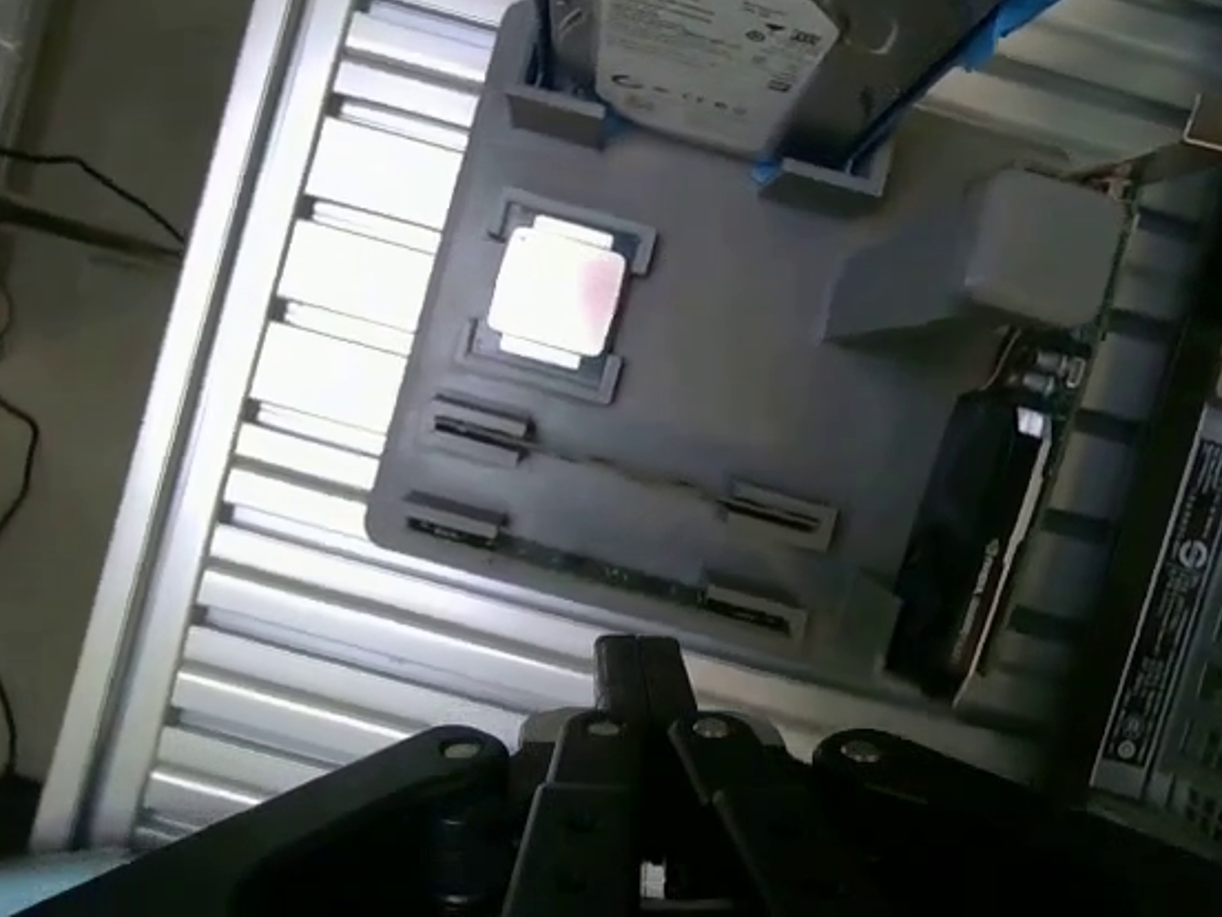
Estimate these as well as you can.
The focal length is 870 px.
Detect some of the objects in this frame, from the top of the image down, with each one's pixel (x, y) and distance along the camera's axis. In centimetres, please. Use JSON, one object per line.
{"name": "gray plastic block", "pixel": [583, 122], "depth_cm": 28.9}
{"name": "gray plastic block", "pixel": [802, 182], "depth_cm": 28.6}
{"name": "gray plastic block", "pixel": [1023, 246], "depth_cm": 18.0}
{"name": "gray plastic block", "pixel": [1127, 373], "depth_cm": 32.4}
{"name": "gray plastic block", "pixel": [1092, 477], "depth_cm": 32.5}
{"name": "gray plastic block", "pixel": [749, 486], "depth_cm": 29.8}
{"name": "gray plastic block", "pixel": [1061, 577], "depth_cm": 32.6}
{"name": "gray plastic block", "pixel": [1012, 652], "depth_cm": 32.8}

